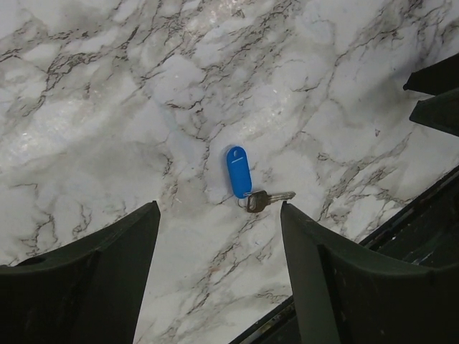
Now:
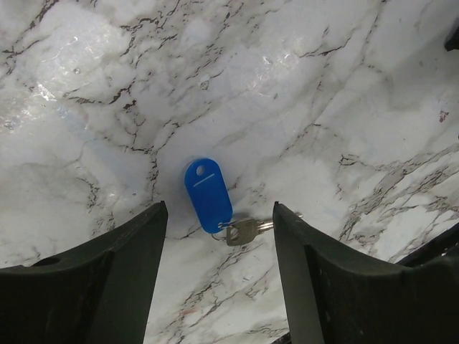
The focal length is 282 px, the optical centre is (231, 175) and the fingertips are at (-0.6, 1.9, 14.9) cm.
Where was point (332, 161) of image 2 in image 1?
[313, 157]
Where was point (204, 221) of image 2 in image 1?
[235, 189]
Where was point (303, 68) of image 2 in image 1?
[295, 97]
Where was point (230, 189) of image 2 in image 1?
[251, 170]
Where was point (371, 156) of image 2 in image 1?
[337, 155]
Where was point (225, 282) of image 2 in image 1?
[243, 244]
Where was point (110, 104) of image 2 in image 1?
[188, 110]
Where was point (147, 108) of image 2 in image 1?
[208, 113]
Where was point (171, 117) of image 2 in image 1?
[220, 120]
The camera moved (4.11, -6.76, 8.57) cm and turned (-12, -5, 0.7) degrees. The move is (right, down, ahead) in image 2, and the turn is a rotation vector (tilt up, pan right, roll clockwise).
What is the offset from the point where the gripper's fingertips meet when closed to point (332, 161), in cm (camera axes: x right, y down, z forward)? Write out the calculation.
Same point in image 1: (313, 157)
Lens distortion: small
With the camera's turn undone = (313, 157) rotated by (12, 5, -0.7) degrees = (344, 93)
Shift in y = 93 - 161 = -68 px
Pixels from centre = 93 - 175 = -82 px
Depth = (focal length · move down - pixels from centre · move ahead) / shift = (282 · (-6.76) - (-82) · 8.57) / (-68) = (-1906.32 - (-702.74)) / (-68) = -1203.58 / (-68) = 17.7 cm
Right of the camera = (x - centre x) · depth / focal length = (332 - 231) · 17.7 / 282 = 6.3 cm
Down from the camera = (y - centre y) · depth / focal length = (161 - 175) · 17.7 / 282 = -0.9 cm
From the fingertips = (right, down, depth) - fingertips = (6.3, -0.9, 17.7) - (-0.6, 1.9, 14.9) = (6.9, -2.8, 2.8) cm
Is that point where the fingertips would close? no
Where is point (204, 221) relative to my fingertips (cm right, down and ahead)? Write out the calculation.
Same point in image 1: (235, 189)
Lens distortion: small
With the camera's turn undone = (235, 189) rotated by (12, 5, -0.7) degrees = (260, 129)
Shift in y = 129 - 221 = -92 px
Pixels from centre = 129 - 175 = -46 px
Depth = (focal length · move down - pixels from centre · move ahead) / shift = (282 · (-6.76) - (-46) · 8.57) / (-92) = (-1906.32 - (-394.22)) / (-92) = -1512.1 / (-92) = 16.4 cm
Right of the camera = (x - centre x) · depth / focal length = (204 - 231) · 16.4 / 282 = -1.6 cm
Down from the camera = (y - centre y) · depth / focal length = (221 - 175) · 16.4 / 282 = 2.7 cm
From the fingertips = (right, down, depth) - fingertips = (-1.6, 2.7, 16.4) - (-0.6, 1.9, 14.9) = (-1.0, 0.8, 1.5) cm
Is that point where the fingertips would close? maybe
